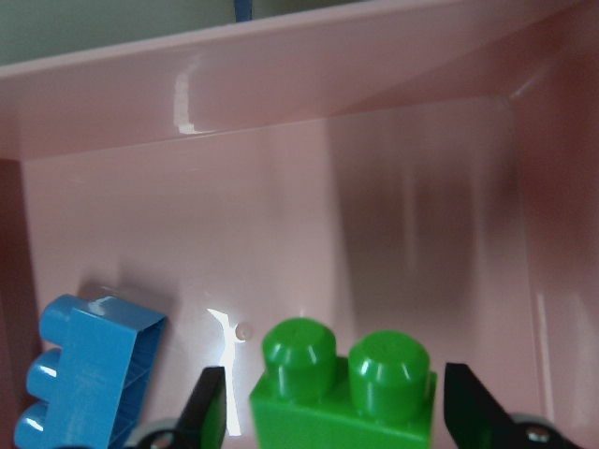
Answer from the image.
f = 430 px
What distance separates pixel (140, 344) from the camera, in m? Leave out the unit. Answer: 0.232
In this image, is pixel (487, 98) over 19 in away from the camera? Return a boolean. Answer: False
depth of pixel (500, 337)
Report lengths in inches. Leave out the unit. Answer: 8.9
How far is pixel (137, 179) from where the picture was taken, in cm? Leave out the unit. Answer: 24.7
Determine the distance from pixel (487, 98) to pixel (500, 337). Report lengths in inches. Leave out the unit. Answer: 4.9
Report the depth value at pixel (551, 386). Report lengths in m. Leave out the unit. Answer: 0.209
